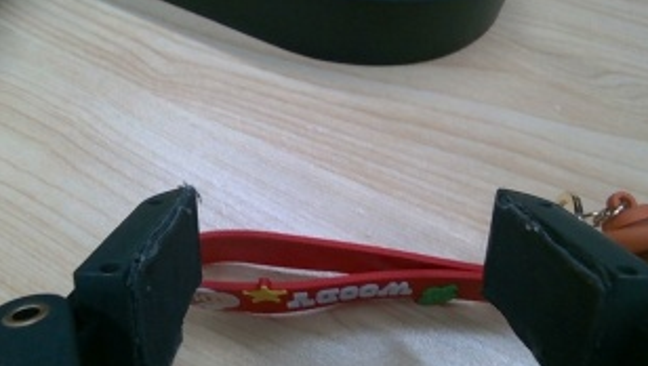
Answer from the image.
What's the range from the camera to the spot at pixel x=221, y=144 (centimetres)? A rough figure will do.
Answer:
16
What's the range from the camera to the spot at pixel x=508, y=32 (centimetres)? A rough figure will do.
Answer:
21
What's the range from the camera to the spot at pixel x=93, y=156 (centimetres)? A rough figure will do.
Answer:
15
